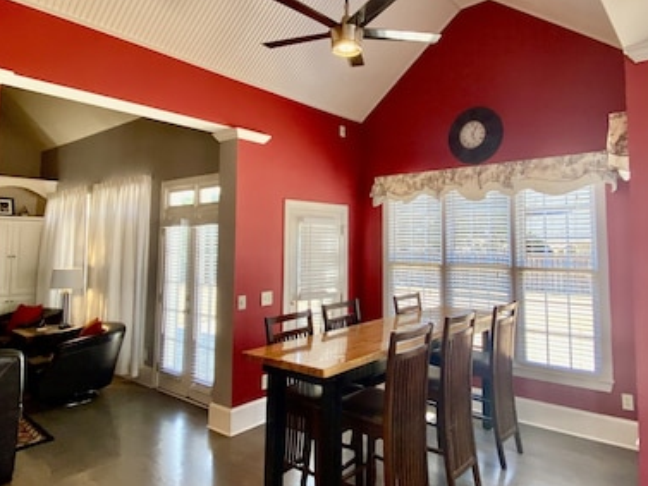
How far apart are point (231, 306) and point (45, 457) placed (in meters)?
1.65

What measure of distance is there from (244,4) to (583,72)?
9.34 feet

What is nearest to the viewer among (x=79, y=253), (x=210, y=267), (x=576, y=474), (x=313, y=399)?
(x=313, y=399)

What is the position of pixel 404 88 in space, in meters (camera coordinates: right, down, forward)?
(0.91, -1.72, 4.94)

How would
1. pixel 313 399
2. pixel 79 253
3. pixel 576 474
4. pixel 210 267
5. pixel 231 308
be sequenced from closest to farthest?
pixel 313 399 → pixel 576 474 → pixel 231 308 → pixel 210 267 → pixel 79 253

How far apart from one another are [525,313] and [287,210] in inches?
94.9

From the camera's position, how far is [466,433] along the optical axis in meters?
2.91

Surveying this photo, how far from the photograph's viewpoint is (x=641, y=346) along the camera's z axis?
7.11 ft

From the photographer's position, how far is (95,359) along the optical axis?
470cm

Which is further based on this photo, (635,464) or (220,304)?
(220,304)

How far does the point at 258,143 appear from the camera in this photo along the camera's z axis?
13.9ft

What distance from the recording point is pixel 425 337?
243 centimetres

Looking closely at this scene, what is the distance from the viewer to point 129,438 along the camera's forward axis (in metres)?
4.01

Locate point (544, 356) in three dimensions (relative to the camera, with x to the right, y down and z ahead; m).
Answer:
(1.94, 0.98, 3.91)

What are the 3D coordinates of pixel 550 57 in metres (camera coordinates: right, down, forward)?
(2.03, -1.66, 3.83)

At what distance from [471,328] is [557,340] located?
147 cm

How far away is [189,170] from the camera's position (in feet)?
16.9

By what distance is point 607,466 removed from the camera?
3.17m

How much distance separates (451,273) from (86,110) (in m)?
4.91

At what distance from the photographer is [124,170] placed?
5.99m

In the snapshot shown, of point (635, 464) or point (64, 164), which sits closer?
point (635, 464)

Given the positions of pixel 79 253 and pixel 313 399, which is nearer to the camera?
pixel 313 399

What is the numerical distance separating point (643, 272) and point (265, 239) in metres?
3.03
